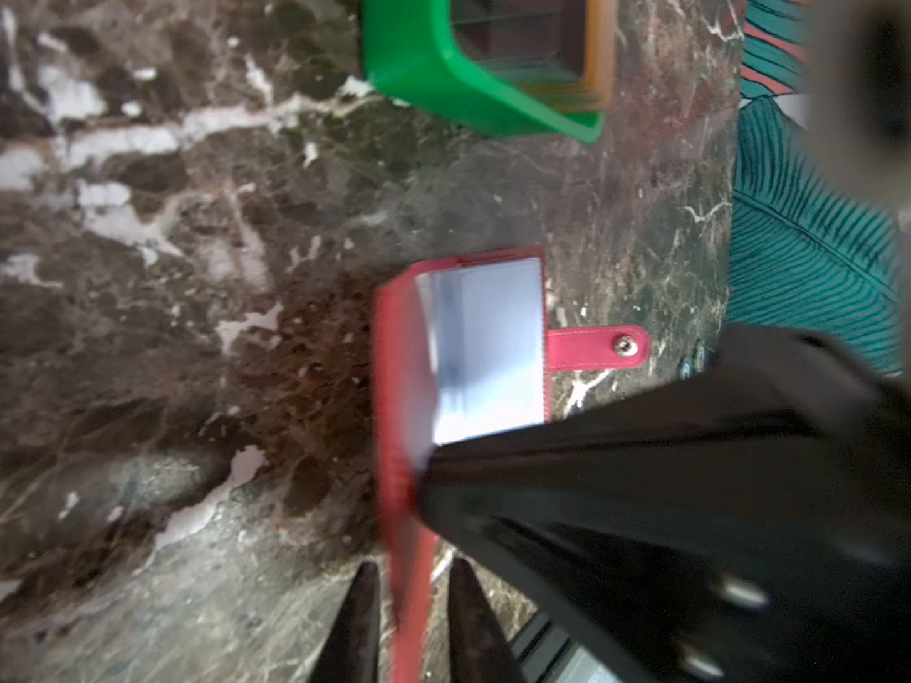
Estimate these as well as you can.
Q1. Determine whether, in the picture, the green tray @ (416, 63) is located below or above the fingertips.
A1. above

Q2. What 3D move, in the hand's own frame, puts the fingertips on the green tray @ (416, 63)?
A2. right 0.1 inches; up 3.9 inches; forward 2.8 inches

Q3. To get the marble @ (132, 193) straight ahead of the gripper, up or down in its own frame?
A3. up

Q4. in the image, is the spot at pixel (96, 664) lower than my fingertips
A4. yes

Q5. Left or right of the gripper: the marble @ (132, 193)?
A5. left

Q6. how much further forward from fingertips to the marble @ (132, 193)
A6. approximately 1.5 inches

